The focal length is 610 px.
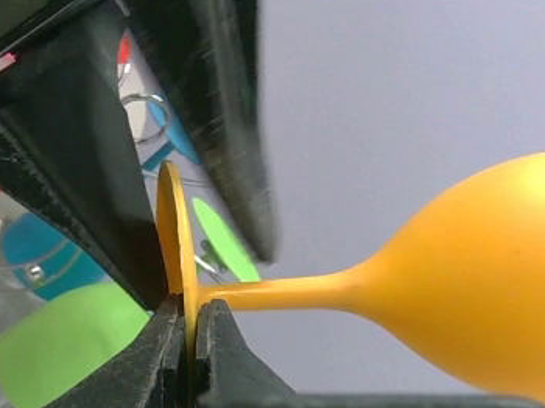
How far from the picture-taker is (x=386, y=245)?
0.177 meters

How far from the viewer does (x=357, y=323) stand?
0.707m

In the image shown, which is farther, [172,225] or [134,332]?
[134,332]

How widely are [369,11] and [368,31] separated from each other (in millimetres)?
22

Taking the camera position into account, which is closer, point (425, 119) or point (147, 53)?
point (147, 53)

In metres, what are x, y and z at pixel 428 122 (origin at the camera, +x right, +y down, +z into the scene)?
(0.166, -0.087, 0.676)

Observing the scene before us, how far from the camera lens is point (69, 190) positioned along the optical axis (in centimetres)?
16.4

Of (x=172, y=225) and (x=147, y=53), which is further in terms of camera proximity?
(x=172, y=225)

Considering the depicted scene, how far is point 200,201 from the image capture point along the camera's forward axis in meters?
0.405

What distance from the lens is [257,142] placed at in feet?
0.506

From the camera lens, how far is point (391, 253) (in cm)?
17.3

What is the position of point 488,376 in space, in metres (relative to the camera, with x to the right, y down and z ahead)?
(0.058, 0.047, 0.168)

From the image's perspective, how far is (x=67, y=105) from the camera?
16.2 centimetres

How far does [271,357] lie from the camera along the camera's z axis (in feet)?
2.426

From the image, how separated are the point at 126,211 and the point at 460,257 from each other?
0.306 feet

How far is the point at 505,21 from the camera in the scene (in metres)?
0.651

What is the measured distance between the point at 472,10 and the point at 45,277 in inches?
20.02

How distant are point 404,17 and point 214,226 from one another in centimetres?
40.3

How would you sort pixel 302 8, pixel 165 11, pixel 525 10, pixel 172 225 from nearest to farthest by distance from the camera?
pixel 165 11 → pixel 172 225 → pixel 525 10 → pixel 302 8

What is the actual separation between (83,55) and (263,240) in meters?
0.068

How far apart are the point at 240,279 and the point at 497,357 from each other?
21.3 centimetres

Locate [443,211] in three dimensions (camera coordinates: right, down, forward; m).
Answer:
(0.047, 0.002, 0.173)

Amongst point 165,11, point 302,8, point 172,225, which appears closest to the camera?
point 165,11
